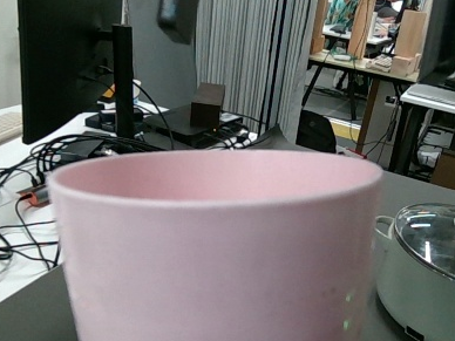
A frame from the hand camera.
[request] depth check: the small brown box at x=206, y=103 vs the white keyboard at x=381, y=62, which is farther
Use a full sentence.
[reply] From the camera's viewpoint, the farther of the small brown box at x=206, y=103 and the white keyboard at x=381, y=62 is the white keyboard.
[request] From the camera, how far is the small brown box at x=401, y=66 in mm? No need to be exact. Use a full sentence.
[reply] The camera sees the small brown box at x=401, y=66 at a depth of 2516 mm.
